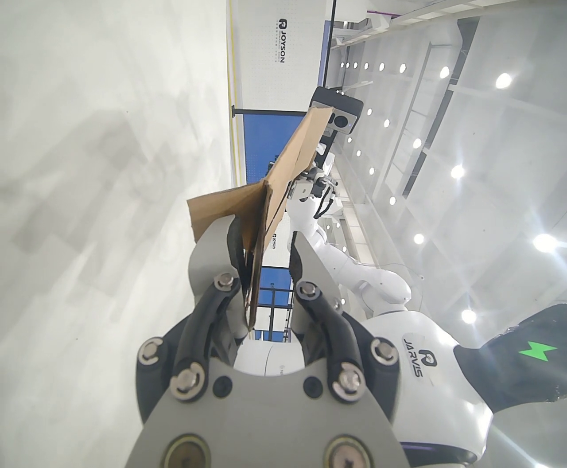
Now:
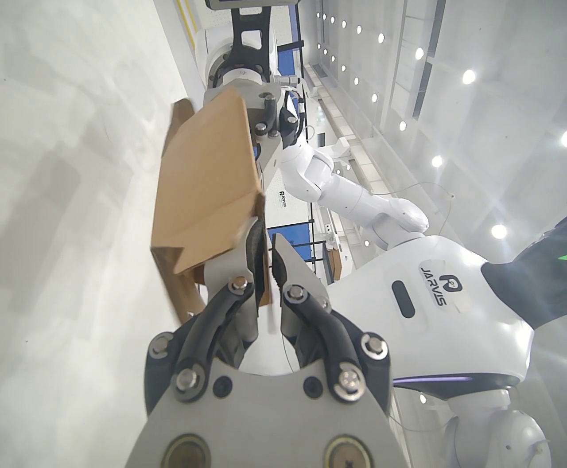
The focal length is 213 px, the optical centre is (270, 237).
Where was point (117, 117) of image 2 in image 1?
[182, 155]
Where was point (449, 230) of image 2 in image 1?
[422, 305]
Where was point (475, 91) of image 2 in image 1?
[462, 185]
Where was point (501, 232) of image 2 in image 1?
[471, 317]
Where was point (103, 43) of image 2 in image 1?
[189, 94]
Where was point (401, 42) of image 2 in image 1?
[403, 131]
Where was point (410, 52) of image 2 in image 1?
[409, 140]
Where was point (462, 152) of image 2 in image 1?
[442, 235]
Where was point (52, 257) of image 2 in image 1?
[112, 266]
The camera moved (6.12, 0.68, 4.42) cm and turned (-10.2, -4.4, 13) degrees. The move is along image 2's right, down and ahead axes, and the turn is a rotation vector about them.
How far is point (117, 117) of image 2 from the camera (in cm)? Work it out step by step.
Match in image 1: (182, 155)
Lens distortion: too large to triangulate
Estimated depth ~ 27.8 cm
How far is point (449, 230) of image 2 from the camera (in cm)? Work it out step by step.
Match in image 1: (422, 305)
Lens distortion: too large to triangulate
Estimated depth ~ 398.3 cm
